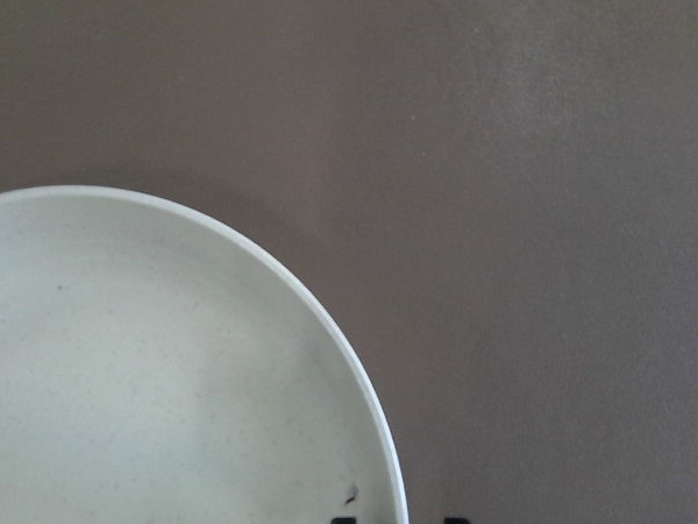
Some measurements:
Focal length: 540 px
* **the spot at pixel x=674, y=92 camera range:** 17.1 centimetres
* **closer to camera (the spot at pixel x=633, y=352 vs the spot at pixel x=140, y=50):** the spot at pixel x=633, y=352
* **the spot at pixel x=214, y=275 z-depth:** 17.0 centimetres
* **camera range to the spot at pixel x=42, y=436:** 17.2 centimetres
* **the spot at pixel x=154, y=120 range from camera:** 18.8 centimetres
* **estimated depth of the spot at pixel x=427, y=89:** 17.9 centimetres
